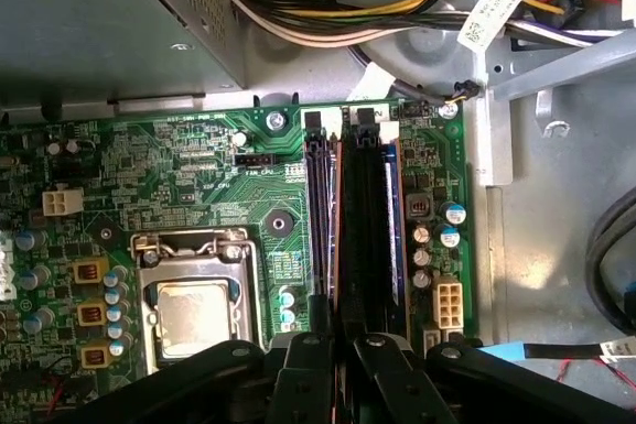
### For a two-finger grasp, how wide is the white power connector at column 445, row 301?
about 1.2 centimetres

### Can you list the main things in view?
Circuit board, processor, memory sticks, cables, metal case, black gripper

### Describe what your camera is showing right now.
My black gripper is reaching over a green motherboard inside an open metal computer case, near the memory sticks, with a processor to the left and cables around the edges.

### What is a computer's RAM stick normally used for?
It temporarily holds the data and programs a computer is working with.

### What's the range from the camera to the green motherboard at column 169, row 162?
about 18.6 centimetres

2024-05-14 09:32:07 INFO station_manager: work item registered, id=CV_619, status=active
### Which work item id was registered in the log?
The registered work item id is CV_619.

